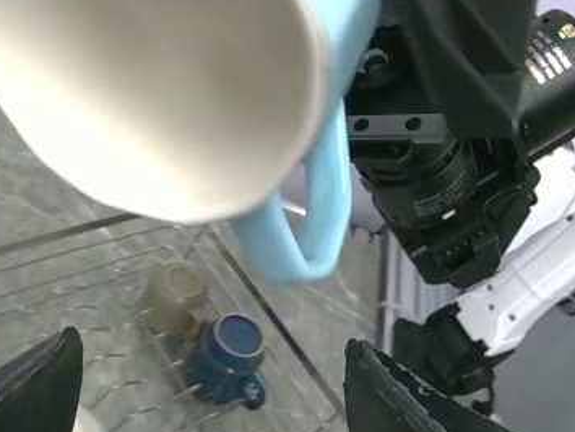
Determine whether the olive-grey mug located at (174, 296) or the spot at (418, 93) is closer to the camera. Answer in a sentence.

The nearer one is the spot at (418, 93).

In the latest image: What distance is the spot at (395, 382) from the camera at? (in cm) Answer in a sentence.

I'd estimate 11.3cm.

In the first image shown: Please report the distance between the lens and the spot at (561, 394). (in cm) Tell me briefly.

Close to 85.9cm.

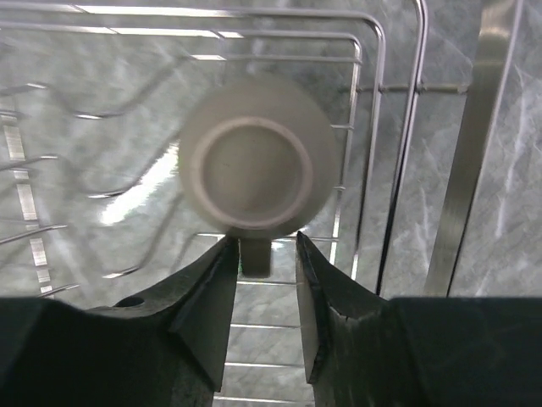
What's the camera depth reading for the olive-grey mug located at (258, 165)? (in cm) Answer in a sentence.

The depth is 11.3cm.

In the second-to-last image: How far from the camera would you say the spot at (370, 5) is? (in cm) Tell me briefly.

15.2cm from the camera.

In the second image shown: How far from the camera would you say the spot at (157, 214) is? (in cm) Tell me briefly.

21.1cm, roughly.

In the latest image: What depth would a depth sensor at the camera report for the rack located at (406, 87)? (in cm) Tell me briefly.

About 17.7cm from the camera.

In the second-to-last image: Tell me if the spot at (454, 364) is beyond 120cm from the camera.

no

